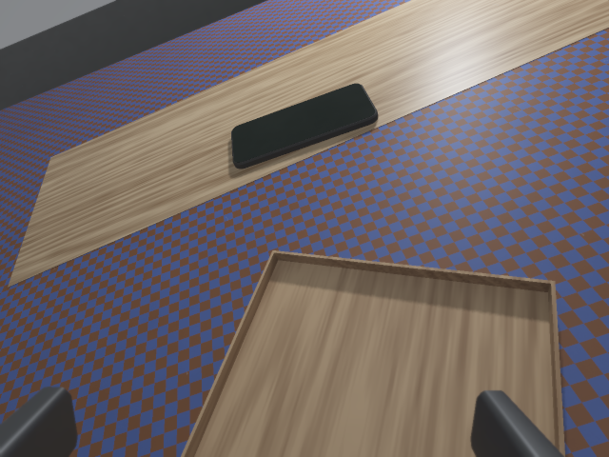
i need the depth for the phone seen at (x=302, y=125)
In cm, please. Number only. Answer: 39.0
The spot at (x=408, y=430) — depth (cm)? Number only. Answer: 19.5
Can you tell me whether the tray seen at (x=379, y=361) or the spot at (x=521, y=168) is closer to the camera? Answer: tray seen at (x=379, y=361)
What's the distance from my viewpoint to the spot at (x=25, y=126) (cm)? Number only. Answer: 64.0
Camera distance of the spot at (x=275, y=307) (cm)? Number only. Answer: 26.6
